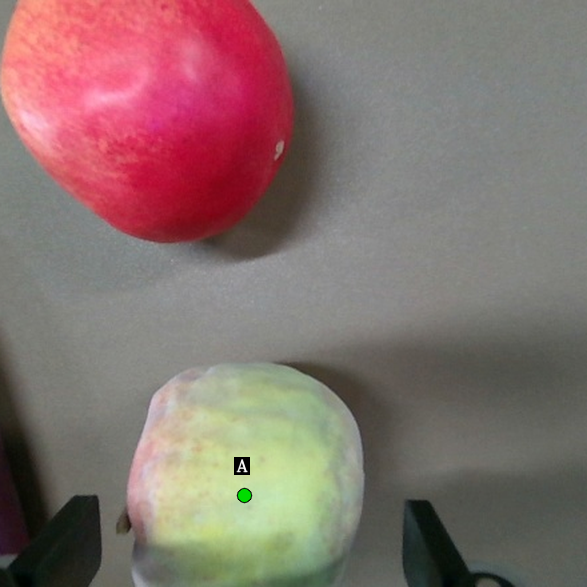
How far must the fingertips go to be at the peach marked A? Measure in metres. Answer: 0.041 m.
